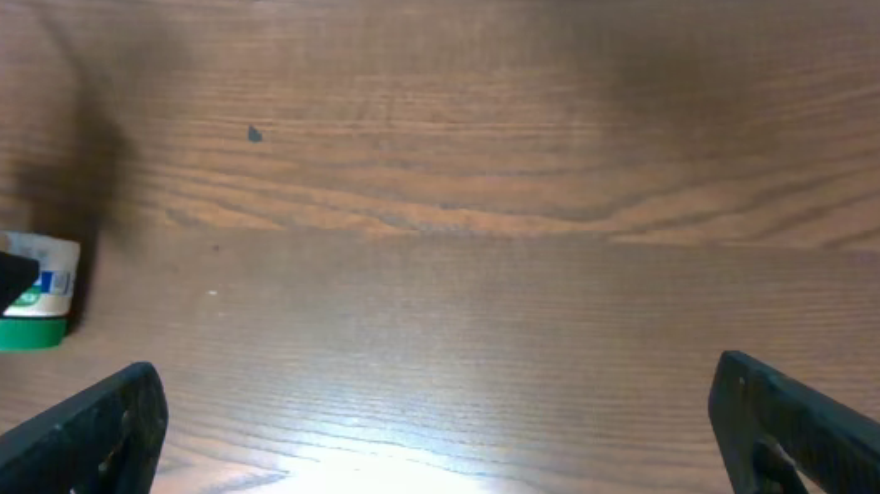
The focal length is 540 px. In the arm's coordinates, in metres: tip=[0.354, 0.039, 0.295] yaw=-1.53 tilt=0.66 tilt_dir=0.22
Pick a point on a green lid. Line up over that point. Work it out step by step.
Green lid: pixel (19, 334)
Where the gripper would land: (486, 346)
Offset right in the image ~ -0.334 m
Offset up in the image ~ 0.005 m
Image right, in the arm's axes = (cos(yaw), sin(yaw)) = (cos(-1.53), sin(-1.53)) = (0.041, -0.999)
Image up, in the arm's axes = (-sin(yaw), cos(yaw)) = (0.999, 0.041)
Move = offset right * image right + offset up * image up = -0.334 * (0.041, -0.999) + 0.005 * (0.999, 0.041) = (-0.009, 0.334) m
Goal = tip + move = (0.354, 0.039) + (-0.009, 0.334) = (0.345, 0.373) m
Distance to move = sqrt((-0.009)**2 + 0.334**2) = 0.334 m
Lined up before moving (within 0.02 m)? 0.334 >= 0.02, so no
